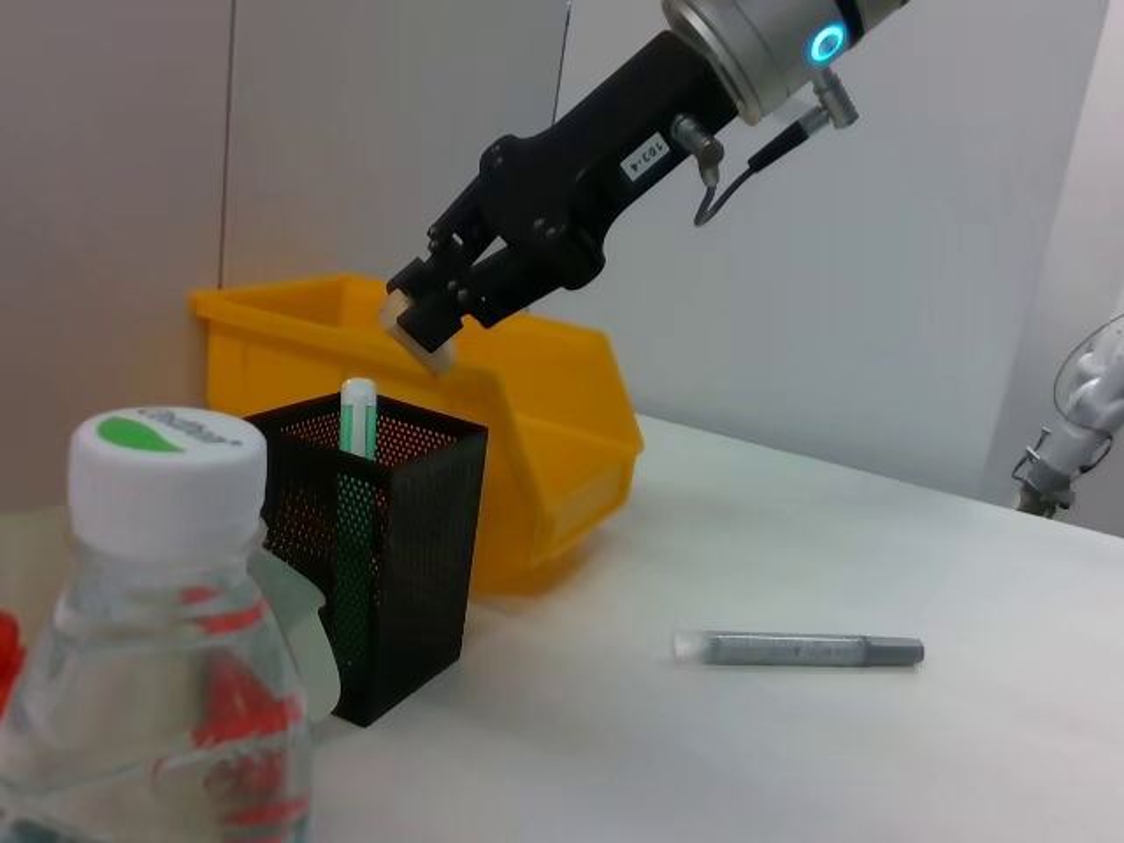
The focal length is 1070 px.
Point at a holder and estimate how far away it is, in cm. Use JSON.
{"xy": [378, 580], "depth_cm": 39.9}
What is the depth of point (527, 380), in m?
0.635
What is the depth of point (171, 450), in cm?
17.7
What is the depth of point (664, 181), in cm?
89.5
